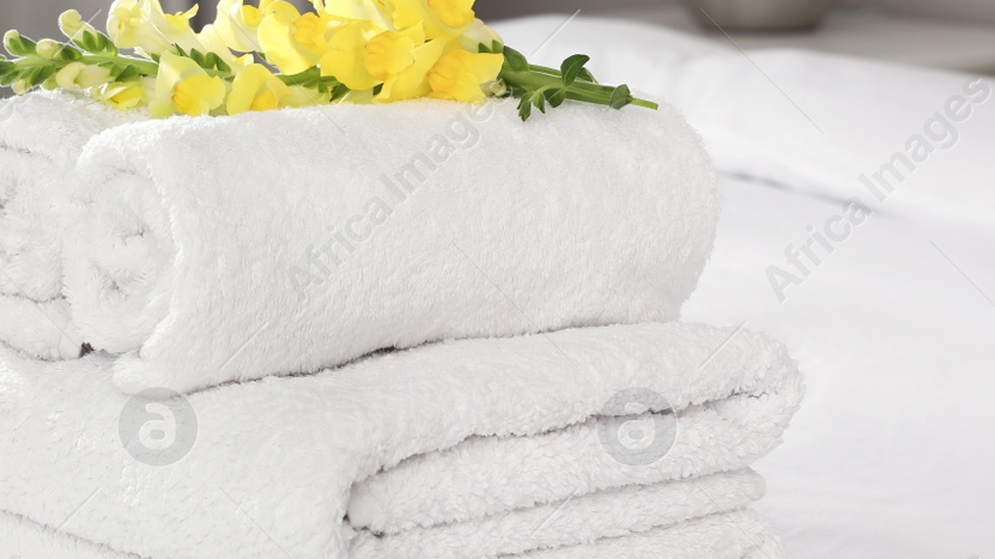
Q1. Where along the depth axis is the nightstand at (916,42), counting from the camera?
A1. about 295 cm

Q2. Where along the depth axis is the stack of white towels at (317,414), counting from the camera?
A2. about 100 cm

Q3. Where along the depth axis is the yellow flower cluster at (299,48), counting from the camera?
A3. about 113 cm

Q4. Where along the depth axis is pixel (918,499), counting from the camera?
A4. about 132 cm

Q5. Where along the depth axis is pixel (430,274), counting from the camera?
A5. about 106 cm

